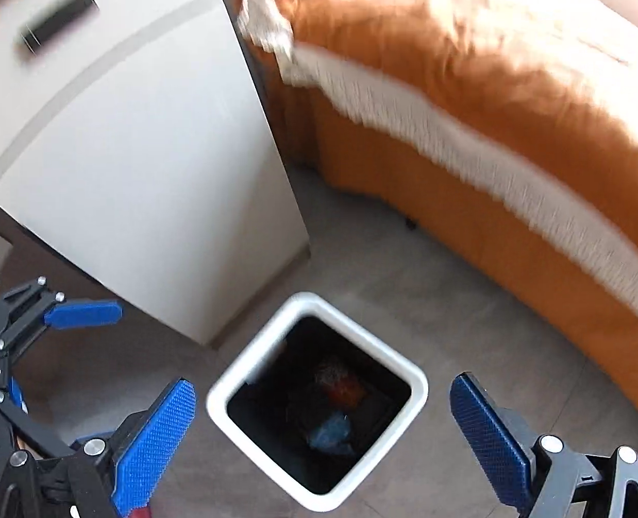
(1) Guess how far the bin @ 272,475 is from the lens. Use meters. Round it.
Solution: 0.30 meters
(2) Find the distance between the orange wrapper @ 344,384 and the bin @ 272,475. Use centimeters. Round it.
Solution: 28 centimeters
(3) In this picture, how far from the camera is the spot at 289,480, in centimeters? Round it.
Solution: 29 centimeters
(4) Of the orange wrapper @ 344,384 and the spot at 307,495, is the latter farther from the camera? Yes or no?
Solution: No
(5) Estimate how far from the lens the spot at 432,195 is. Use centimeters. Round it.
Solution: 52 centimeters
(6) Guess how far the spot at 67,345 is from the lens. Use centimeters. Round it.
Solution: 78 centimeters
